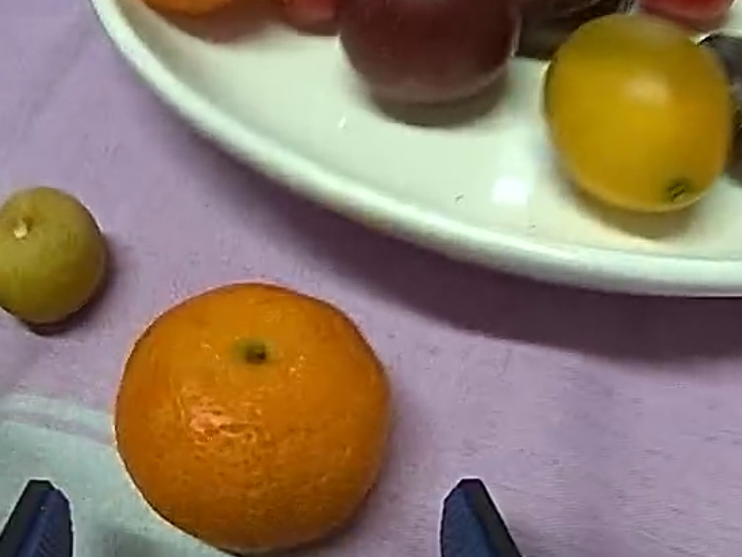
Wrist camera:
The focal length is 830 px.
Question: If the image were flipped top to bottom before planning, on which side, left or right, would the mandarin at (254, 415) appear?
Answer: left

Question: Does the mandarin at (254, 415) come before or after the image centre in a left-to-right scan?
Answer: before

